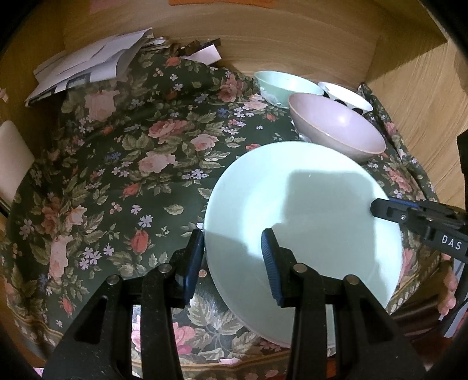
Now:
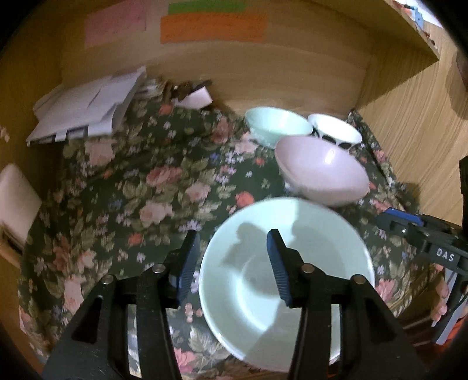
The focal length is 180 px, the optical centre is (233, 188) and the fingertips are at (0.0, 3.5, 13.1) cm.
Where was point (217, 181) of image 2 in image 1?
[226, 132]
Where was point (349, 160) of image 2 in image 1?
[364, 121]
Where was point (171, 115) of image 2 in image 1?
[178, 67]
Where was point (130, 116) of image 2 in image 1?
[135, 67]
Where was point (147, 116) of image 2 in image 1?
[153, 67]
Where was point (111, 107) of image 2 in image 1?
[117, 52]
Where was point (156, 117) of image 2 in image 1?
[163, 68]
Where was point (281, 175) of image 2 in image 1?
[295, 128]
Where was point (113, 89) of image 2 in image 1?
[119, 42]
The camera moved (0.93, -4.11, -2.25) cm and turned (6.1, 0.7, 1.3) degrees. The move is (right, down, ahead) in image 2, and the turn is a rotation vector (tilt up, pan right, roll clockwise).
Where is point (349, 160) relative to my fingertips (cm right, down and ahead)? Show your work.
Match in image 1: (364, 121)
Lens distortion: too large to triangulate
Depth by eye ≈ 26.2 cm
Right of the camera ≈ 20.1 cm
Down from the camera ≈ -4.8 cm
Offset = (right, down, depth) − fingertips = (20.1, -4.8, 26.2) − (0.0, 3.5, 13.1) = (20.1, -8.3, 13.1) cm
Between the fingers? no
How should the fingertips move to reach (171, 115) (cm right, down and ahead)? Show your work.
Match in image 1: (178, 67)
Lens distortion: too large to triangulate
Depth by eye ≈ 25.7 cm
Right of the camera ≈ -10.0 cm
Down from the camera ≈ -11.7 cm
Offset = (right, down, depth) − fingertips = (-10.0, -11.7, 25.7) − (0.0, 3.5, 13.1) = (-10.0, -15.2, 12.6) cm
Between the fingers? no
